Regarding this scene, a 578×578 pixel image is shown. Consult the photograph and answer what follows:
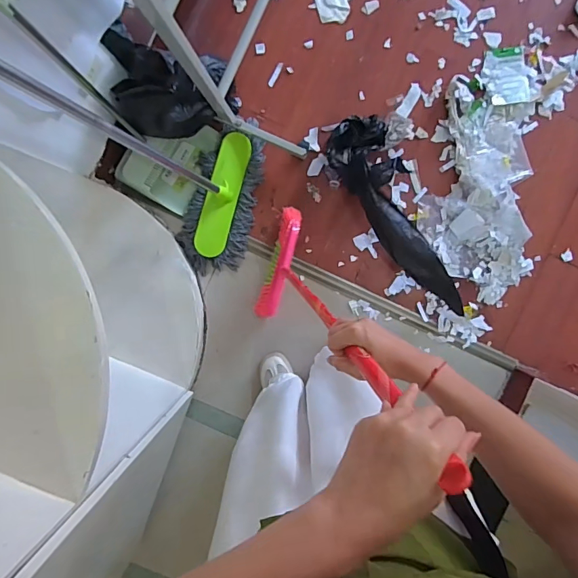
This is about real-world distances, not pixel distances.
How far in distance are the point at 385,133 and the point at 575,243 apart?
649 millimetres

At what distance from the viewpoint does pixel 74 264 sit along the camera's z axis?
0.660 m

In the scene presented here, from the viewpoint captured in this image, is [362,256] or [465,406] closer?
[465,406]

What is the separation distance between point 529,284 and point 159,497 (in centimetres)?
125.2

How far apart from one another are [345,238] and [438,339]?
0.418m

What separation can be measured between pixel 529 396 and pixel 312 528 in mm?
1040

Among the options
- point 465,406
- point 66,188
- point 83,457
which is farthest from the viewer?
point 66,188

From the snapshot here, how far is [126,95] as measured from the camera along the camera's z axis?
1.056 m

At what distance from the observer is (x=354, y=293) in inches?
50.35

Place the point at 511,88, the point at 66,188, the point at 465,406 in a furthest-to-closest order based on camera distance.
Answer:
the point at 511,88 → the point at 66,188 → the point at 465,406

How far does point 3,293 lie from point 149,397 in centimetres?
47.8

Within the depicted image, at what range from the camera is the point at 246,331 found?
51.67 inches

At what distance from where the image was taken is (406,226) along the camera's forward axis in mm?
1131

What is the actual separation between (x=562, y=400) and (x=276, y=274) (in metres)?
0.792

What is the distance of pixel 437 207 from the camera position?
4.070ft

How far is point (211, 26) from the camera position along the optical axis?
1.265 meters

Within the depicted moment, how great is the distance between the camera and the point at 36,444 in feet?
2.231

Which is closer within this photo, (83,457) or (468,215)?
(83,457)

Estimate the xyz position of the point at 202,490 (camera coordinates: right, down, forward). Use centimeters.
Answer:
(-24.5, 59.1, 129.1)

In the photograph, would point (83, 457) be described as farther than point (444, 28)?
No

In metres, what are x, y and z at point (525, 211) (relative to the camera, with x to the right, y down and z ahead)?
(0.724, -0.237, 1.257)

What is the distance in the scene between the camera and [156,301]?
4.125 ft

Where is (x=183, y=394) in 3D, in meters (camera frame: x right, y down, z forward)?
(-0.279, 0.285, 1.193)
